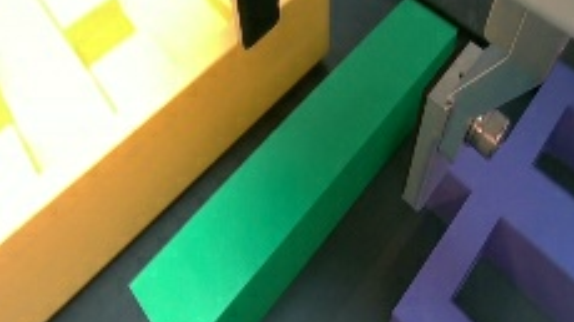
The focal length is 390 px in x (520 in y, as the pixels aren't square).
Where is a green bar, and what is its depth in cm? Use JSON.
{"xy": [218, 278], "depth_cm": 16.5}
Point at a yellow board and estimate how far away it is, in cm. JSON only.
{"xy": [123, 68], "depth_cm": 19.8}
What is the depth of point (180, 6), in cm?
22.9
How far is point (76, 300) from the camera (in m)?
0.201
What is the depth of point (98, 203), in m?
0.185
